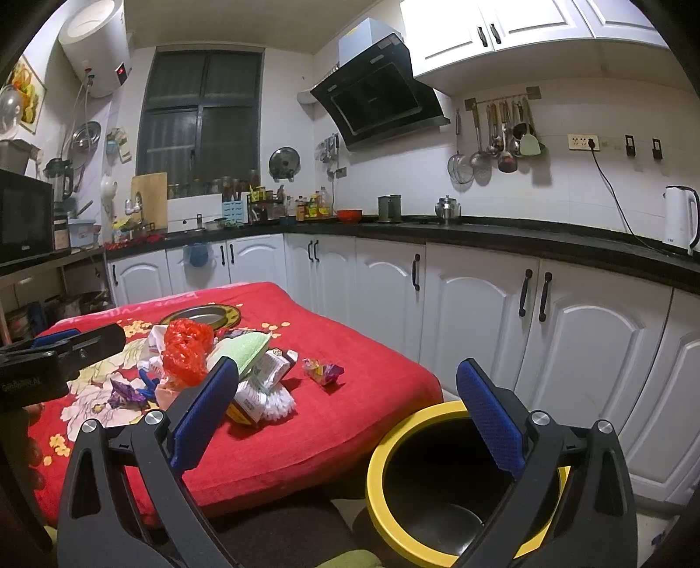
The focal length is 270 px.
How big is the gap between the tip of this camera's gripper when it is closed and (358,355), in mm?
293

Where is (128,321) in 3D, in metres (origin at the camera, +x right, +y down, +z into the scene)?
(-0.533, 0.085, 0.486)

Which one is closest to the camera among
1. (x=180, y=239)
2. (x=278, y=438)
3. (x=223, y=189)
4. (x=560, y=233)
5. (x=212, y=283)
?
(x=278, y=438)

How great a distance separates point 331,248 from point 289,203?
115.6 centimetres

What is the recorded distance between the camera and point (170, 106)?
161.5 cm

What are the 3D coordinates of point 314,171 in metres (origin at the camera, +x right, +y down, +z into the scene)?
(-0.316, -1.100, 2.382)

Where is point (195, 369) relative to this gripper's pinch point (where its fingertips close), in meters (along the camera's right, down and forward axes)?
(-0.158, 0.049, 0.106)

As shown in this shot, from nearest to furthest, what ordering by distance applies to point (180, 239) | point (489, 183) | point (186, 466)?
point (186, 466) → point (489, 183) → point (180, 239)

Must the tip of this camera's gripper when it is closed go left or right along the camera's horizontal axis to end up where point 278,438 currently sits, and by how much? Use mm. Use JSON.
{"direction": "left", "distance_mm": 75}

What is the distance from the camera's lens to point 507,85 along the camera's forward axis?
0.844 metres

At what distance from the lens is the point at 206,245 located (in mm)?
1529

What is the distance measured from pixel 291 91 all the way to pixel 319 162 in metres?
0.853

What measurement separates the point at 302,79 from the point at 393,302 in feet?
8.258

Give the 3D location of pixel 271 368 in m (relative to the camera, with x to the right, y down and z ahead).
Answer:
(-0.092, 0.098, 0.303)

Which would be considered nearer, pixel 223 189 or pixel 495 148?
pixel 495 148

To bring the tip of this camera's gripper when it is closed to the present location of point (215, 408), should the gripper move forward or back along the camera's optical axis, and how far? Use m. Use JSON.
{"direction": "back", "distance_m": 0.045}

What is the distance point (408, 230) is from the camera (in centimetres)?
88.6

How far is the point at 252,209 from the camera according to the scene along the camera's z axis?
2.121 meters

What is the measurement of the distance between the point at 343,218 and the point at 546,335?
109.5 centimetres

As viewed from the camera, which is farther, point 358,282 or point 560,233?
point 358,282

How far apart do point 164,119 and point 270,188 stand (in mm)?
1281

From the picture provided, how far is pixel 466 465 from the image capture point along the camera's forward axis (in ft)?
1.142

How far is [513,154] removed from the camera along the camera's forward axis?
0.946m

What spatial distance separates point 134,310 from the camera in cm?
61.5

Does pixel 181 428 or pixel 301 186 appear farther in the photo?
pixel 301 186

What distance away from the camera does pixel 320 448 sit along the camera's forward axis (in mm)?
242

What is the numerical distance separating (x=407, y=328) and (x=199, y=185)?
79.48 inches
